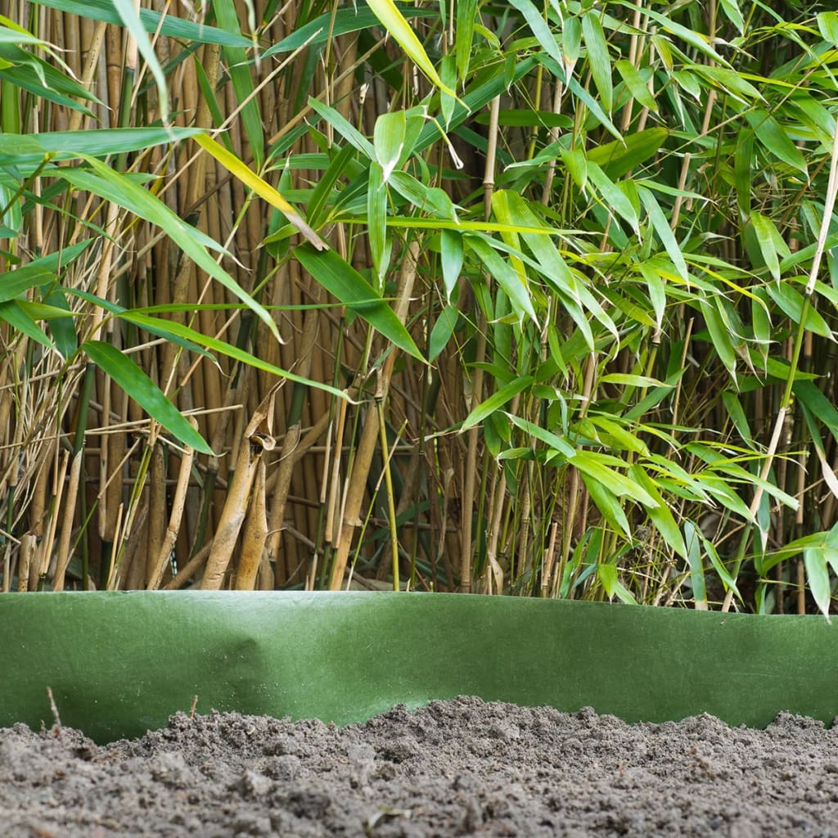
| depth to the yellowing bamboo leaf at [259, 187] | 865 mm |
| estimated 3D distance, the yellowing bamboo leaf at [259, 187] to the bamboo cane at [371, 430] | 386 mm |
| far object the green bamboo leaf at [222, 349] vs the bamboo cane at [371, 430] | the bamboo cane |
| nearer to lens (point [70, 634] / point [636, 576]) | point [70, 634] |
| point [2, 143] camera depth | 853 mm |
